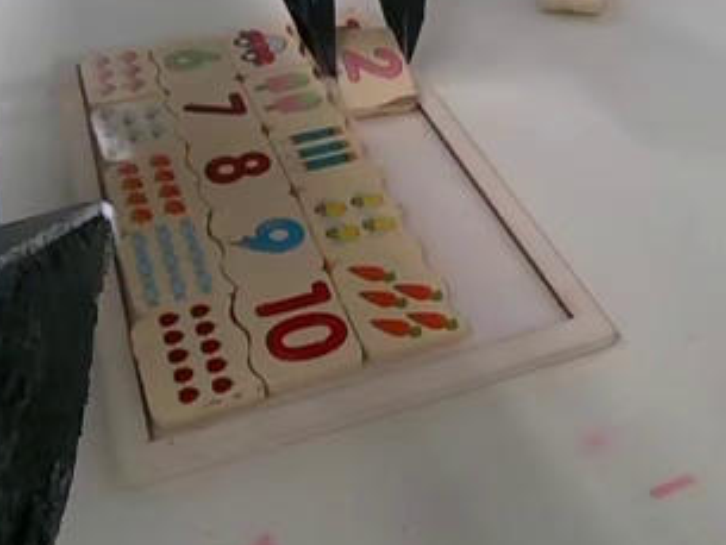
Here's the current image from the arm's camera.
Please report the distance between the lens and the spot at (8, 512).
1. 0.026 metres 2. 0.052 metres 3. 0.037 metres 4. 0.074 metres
4. 0.074 metres

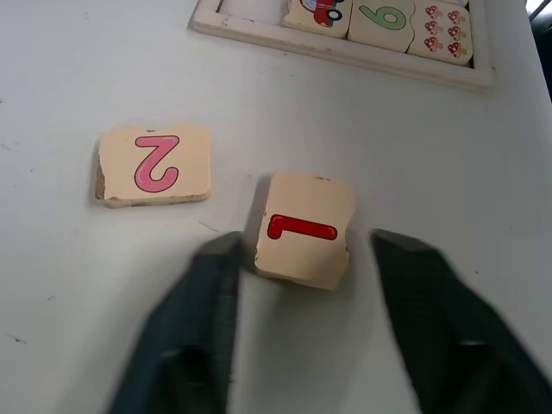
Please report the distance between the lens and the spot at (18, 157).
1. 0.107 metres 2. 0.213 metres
1. 0.107 metres

